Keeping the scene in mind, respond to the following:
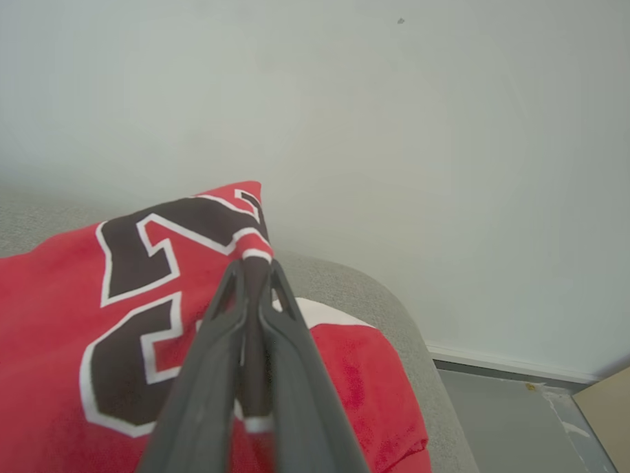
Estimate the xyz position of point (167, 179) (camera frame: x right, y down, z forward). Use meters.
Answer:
(-0.182, -0.071, 0.402)

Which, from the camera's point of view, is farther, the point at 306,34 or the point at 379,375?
the point at 306,34

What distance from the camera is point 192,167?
39.9 centimetres

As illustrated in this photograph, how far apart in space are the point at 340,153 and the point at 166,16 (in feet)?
0.74

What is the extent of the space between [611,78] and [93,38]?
0.53 metres

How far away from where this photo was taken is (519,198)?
47.9cm

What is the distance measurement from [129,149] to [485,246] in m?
0.50

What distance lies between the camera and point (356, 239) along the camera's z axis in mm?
497

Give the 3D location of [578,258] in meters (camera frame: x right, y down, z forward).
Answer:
(0.395, 0.035, 0.558)

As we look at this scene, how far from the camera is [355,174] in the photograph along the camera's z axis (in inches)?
17.09

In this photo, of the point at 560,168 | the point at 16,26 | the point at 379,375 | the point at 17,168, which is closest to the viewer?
the point at 379,375

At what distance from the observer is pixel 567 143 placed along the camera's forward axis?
17.14 inches

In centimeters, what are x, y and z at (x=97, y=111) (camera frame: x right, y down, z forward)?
(-23.4, -13.7, 34.3)

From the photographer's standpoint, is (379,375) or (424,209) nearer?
(379,375)

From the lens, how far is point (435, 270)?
0.55m

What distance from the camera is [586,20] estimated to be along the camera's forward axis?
1.167 feet

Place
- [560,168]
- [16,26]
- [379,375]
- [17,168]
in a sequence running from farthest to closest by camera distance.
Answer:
[560,168], [17,168], [16,26], [379,375]

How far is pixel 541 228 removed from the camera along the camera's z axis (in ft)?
1.69

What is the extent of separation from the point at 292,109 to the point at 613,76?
0.33 meters

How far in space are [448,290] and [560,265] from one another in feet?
0.55

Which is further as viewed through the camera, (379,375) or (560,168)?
(560,168)

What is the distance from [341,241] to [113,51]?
349 millimetres

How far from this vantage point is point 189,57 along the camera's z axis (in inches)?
13.00
